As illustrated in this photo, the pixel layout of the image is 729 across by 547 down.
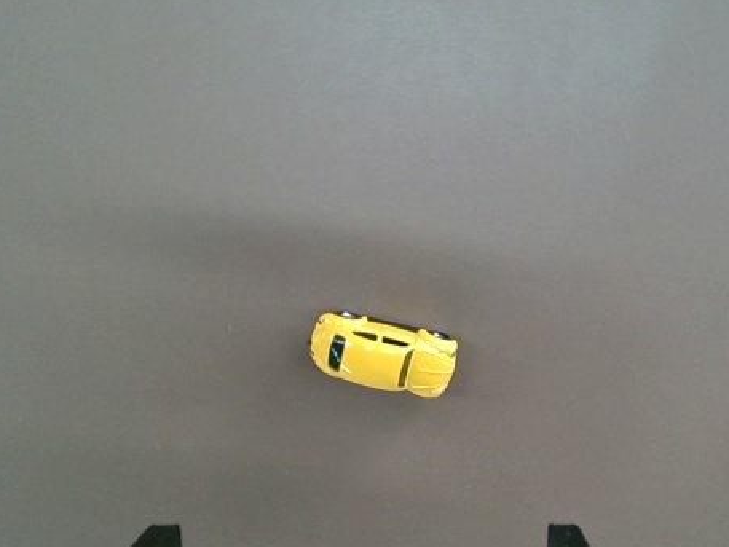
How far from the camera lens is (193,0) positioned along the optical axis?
1.334ft

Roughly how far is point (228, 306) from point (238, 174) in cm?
9.6

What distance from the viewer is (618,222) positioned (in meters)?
0.427

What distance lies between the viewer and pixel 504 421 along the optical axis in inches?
18.44

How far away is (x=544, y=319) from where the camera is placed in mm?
447

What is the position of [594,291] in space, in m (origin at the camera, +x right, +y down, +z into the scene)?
(0.167, 0.013, 0.440)

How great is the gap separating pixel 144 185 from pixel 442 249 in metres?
0.211

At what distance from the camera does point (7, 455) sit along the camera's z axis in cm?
49.4

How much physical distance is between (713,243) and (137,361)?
43.0 cm

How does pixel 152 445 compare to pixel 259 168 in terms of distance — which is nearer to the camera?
pixel 259 168

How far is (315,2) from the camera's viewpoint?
1.321 feet

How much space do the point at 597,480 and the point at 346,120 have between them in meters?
0.338

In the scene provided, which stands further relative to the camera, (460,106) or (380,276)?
(380,276)

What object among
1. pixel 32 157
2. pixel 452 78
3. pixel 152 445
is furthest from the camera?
pixel 152 445

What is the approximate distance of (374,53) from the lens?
1.340 ft

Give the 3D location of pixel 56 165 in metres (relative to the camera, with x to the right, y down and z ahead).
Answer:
(-0.209, -0.073, 0.437)

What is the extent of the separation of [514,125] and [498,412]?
213 millimetres

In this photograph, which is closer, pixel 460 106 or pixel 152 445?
pixel 460 106

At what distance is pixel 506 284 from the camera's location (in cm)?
44.2

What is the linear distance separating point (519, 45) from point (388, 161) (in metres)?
0.113

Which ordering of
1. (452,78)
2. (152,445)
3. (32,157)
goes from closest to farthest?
1. (452,78)
2. (32,157)
3. (152,445)

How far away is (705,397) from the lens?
456 millimetres

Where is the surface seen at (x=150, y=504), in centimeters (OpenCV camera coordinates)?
(-17.2, 18.7, 50.0)
